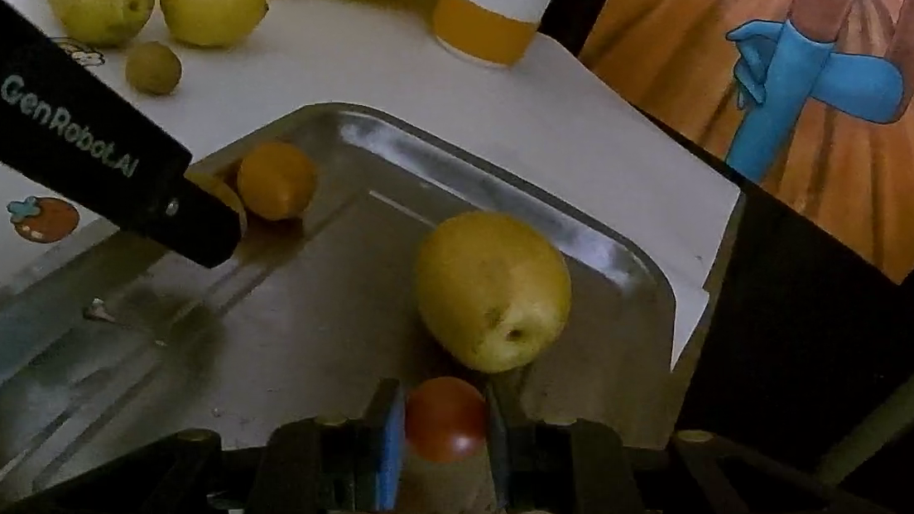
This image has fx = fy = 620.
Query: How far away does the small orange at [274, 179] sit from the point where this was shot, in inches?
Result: Approximately 9.1 in.
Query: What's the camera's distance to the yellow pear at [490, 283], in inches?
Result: Approximately 7.4 in.
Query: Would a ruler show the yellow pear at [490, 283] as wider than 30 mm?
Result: Yes.
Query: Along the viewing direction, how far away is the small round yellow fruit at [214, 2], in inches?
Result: Approximately 12.0 in.
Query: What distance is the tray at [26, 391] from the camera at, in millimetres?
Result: Approximately 146 mm.
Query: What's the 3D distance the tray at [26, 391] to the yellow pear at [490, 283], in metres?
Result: Approximately 0.145 m.
